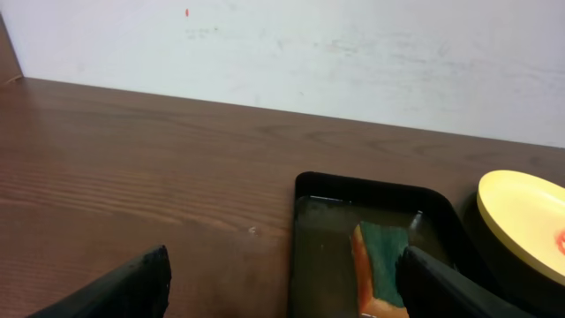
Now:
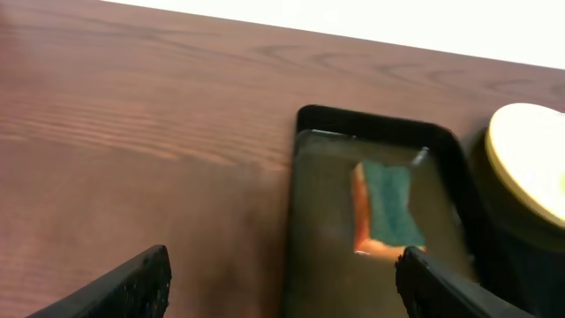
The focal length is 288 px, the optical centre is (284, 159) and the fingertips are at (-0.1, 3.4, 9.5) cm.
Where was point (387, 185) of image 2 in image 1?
[386, 244]
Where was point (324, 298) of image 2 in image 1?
out of view
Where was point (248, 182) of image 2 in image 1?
[249, 246]
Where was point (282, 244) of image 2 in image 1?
[284, 308]
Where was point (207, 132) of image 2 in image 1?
[209, 199]
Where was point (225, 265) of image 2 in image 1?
out of view
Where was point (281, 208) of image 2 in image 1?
[281, 272]
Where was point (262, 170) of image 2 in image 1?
[262, 234]
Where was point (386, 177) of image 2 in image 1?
[384, 236]
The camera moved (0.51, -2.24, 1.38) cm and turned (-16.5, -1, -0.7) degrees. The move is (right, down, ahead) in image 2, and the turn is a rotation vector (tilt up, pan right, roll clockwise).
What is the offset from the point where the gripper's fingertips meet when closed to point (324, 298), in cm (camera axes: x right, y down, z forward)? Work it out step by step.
Match in image 1: out of view, so can't triangulate
Estimated depth ≈ 22.8 cm
Right of the camera = (x - centre x) * depth / focal length = (324 - 284) * 22.8 / 288 = 3.2 cm
Down from the camera = (y - centre y) * depth / focal length = (298 - 159) * 22.8 / 288 = 11.0 cm
From the fingertips = (right, down, depth) - fingertips = (3.2, 11.0, 22.8) - (-0.1, 3.4, 9.5) = (3.3, 7.6, 13.3) cm
Would the fingertips close on that exact spot? no
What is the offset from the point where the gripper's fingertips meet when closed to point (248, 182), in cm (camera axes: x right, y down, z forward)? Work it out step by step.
Match in image 1: (249, 246)
Lens distortion: small
Without the rotation = (249, 246) rotated by (16.5, 1, 0.7) degrees = (255, 160)
Disparity in y = 160 - 182 = -22 px
Pixels from centre = 160 - 159 = 1 px
Depth = (focal length * move down - pixels from centre * move ahead) / disparity = (288 * (-2.24) - 1 * 1.38) / (-22) = (-645.12 - 1.38) / (-22) = -646.5 / (-22) = 29.4 cm
Right of the camera = (x - centre x) * depth / focal length = (248 - 284) * 29.4 / 288 = -3.7 cm
Down from the camera = (y - centre y) * depth / focal length = (182 - 159) * 29.4 / 288 = 2.3 cm
From the fingertips = (right, down, depth) - fingertips = (-3.7, 2.3, 29.4) - (-0.1, 3.4, 9.5) = (-3.6, -1.1, 19.9) cm
Would the fingertips close on that exact spot? no
